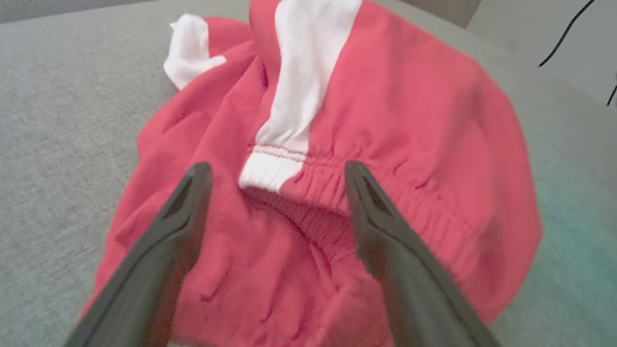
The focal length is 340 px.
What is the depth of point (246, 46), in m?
0.192
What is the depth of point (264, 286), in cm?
10.4
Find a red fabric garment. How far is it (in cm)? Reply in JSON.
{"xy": [323, 86], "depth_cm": 13.2}
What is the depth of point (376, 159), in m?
0.114
